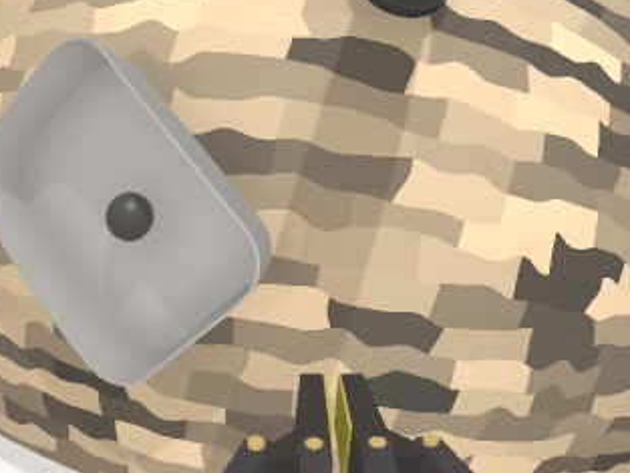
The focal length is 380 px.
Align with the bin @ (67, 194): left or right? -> Looks like left.
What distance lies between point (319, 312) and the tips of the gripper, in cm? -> I'd put it at 19.2 centimetres.
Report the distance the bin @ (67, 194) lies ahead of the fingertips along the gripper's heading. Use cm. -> 19.6 centimetres.
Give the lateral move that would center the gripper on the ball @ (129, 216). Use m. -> Estimate: 0.147 metres to the left.
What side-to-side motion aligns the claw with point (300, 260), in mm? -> Maybe 11 millimetres to the left.
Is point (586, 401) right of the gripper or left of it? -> Right.
